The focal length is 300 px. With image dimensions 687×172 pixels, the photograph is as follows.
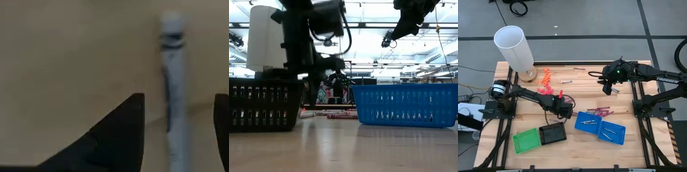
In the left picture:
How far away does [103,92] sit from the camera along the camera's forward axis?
12.6cm

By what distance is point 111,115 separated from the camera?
8.7 cm

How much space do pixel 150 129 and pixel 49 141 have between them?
43 millimetres

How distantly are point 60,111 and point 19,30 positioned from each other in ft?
0.120

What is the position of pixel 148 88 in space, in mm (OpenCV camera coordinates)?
(14, 1, 125)

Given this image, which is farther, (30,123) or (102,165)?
(30,123)

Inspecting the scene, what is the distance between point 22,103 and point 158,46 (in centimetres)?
6.0

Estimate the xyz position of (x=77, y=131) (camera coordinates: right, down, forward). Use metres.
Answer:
(-0.015, 0.019, 0.131)

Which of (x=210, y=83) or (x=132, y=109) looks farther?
(x=210, y=83)

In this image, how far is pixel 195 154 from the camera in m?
0.132

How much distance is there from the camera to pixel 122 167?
67 mm

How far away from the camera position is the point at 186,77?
4.82 inches

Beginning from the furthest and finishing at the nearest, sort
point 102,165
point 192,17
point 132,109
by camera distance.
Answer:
point 192,17
point 132,109
point 102,165

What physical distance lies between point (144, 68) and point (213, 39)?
3.1 cm

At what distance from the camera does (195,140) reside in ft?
0.427

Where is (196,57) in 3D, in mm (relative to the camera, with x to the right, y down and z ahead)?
(34, -12, 120)

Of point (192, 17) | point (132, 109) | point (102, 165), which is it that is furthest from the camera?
point (192, 17)

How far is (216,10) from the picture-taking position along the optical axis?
0.375 ft

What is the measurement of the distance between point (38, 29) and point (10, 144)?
0.050 m

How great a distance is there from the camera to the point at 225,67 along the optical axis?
0.395ft

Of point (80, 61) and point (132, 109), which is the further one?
point (80, 61)

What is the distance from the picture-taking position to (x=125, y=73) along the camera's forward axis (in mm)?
123
